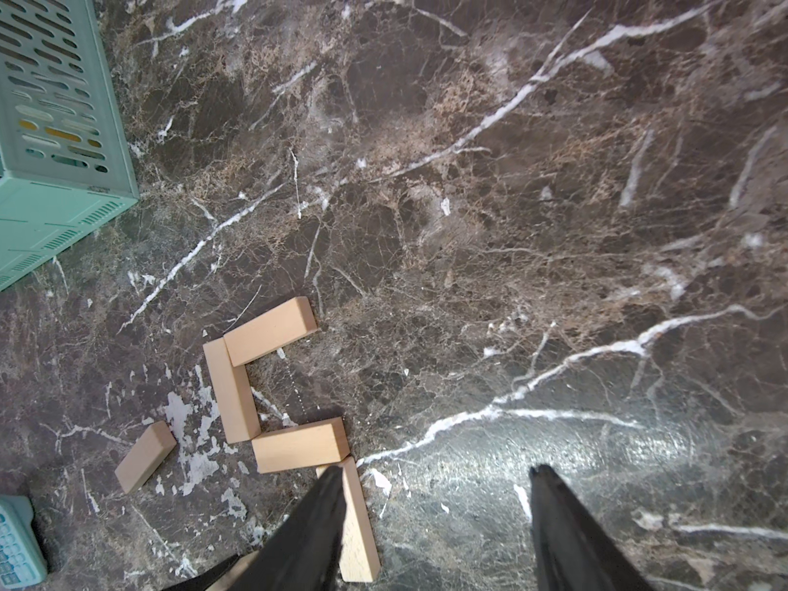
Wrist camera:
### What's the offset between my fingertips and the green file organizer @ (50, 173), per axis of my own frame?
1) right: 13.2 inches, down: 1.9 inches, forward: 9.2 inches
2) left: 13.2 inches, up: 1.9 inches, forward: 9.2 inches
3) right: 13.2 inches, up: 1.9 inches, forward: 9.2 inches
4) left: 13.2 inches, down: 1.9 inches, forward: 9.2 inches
2

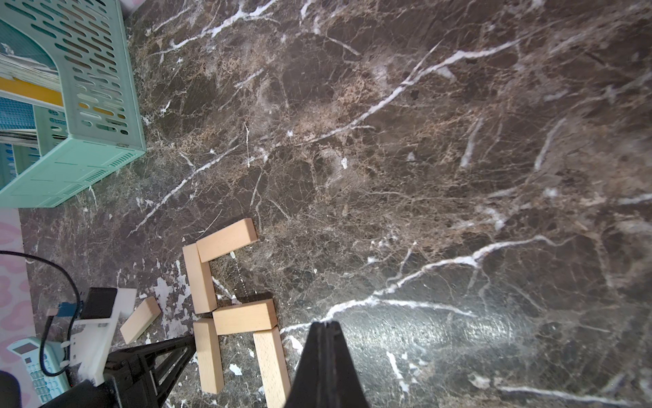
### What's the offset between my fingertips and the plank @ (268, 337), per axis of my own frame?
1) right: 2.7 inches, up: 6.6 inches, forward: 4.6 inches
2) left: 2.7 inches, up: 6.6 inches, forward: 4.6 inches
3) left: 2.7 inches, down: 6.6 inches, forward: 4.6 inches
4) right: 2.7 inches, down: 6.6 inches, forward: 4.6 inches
3

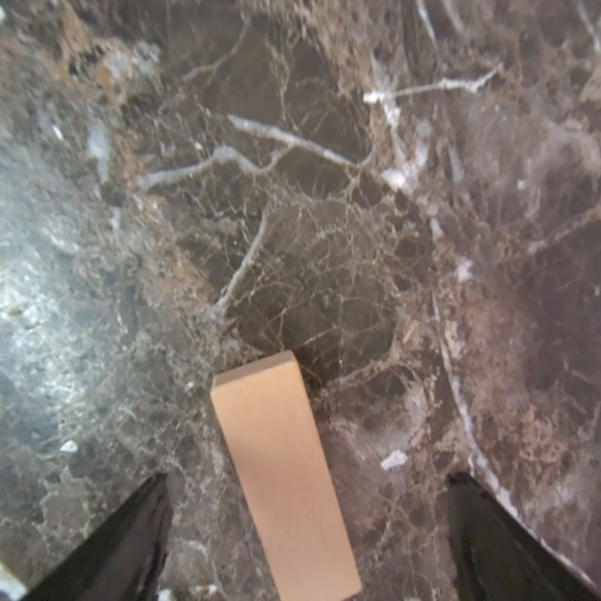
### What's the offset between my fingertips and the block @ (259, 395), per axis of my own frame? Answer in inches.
left: 0.6 inches, up: 0.5 inches, forward: 0.9 inches

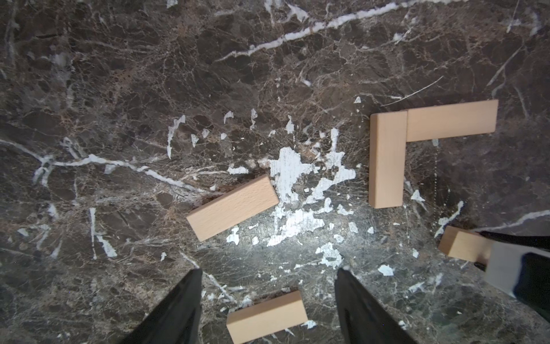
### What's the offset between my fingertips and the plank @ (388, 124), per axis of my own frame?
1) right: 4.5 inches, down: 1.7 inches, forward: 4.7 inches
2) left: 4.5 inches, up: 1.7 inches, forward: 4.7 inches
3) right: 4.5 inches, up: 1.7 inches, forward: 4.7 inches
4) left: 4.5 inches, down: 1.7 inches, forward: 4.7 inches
3

